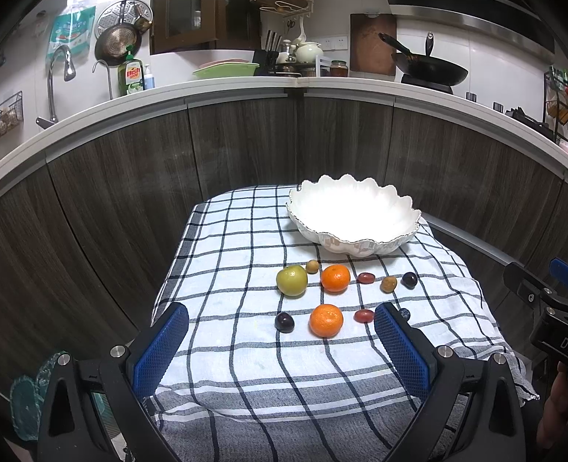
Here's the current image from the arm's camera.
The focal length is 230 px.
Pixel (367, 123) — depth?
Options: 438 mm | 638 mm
638 mm
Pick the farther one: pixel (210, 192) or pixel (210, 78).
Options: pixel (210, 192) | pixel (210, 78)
pixel (210, 78)
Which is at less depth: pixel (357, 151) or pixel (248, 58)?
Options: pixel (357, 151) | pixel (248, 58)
pixel (357, 151)
